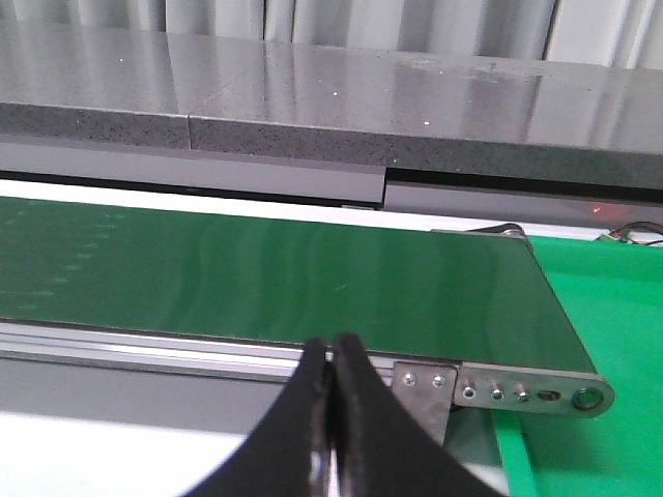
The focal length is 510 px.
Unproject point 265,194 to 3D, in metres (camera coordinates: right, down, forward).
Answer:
(-0.075, -0.051, 0.609)

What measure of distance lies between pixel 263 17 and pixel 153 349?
3.229 ft

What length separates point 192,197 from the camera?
1.977 ft

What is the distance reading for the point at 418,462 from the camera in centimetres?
6.7

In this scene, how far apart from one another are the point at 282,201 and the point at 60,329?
35.5cm

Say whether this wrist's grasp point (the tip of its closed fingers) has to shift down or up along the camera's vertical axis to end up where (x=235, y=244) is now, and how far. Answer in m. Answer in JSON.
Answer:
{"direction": "up", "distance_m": 0.026}

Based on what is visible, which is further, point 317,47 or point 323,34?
point 323,34

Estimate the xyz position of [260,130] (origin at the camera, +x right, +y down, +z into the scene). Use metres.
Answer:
(-0.074, -0.115, 0.557)

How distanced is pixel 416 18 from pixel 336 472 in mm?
1127

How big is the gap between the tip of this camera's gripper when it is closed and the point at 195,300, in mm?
210

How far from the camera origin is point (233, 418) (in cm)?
32.2

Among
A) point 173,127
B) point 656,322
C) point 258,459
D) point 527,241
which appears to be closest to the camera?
point 258,459

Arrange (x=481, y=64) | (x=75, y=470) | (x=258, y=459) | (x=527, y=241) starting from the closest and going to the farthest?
(x=258, y=459) < (x=75, y=470) < (x=527, y=241) < (x=481, y=64)

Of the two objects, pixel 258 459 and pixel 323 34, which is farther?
pixel 323 34

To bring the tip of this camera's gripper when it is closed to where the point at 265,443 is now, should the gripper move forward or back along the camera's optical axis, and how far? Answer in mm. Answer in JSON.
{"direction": "back", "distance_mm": 44}

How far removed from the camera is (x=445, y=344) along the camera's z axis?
0.941ft

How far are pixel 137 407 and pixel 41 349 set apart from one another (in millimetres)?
71

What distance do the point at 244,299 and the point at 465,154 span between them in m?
0.34

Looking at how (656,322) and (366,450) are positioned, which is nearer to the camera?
(366,450)

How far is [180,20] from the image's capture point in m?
1.13

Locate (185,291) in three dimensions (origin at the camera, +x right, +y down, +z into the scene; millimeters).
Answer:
(-88, 34, 317)

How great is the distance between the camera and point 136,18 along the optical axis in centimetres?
112.2

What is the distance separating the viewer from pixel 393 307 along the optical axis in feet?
1.03

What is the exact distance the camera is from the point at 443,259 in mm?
369

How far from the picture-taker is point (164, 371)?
0.31 metres

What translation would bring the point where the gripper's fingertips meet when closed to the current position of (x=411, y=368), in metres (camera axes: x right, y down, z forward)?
(0.042, 0.039, 0.160)

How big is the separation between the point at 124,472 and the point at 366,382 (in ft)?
0.83
